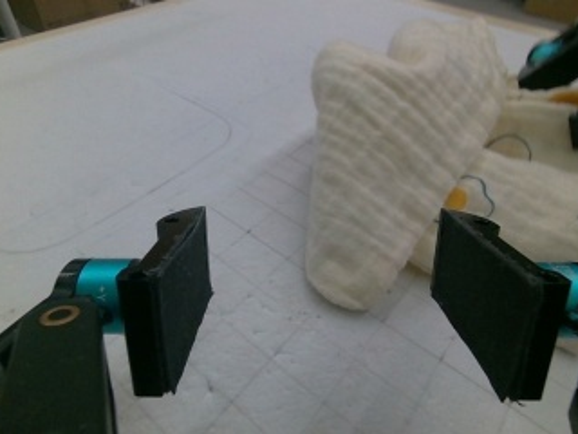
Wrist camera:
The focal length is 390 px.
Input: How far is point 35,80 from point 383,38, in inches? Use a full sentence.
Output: Point 35,80 and point 383,38 sit about 11.7 in from each other.
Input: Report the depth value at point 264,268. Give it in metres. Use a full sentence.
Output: The range from the camera to point 264,268 is 0.168 m.
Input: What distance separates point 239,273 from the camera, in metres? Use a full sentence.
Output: The distance between the lens and point 239,273 is 0.165 m.
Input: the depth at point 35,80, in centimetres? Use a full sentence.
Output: From the viewpoint of this photo, point 35,80 is 27.9 cm away.
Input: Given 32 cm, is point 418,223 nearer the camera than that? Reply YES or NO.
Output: YES
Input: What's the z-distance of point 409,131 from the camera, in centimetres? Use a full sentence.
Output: The camera is separated from point 409,131 by 15.8 cm.
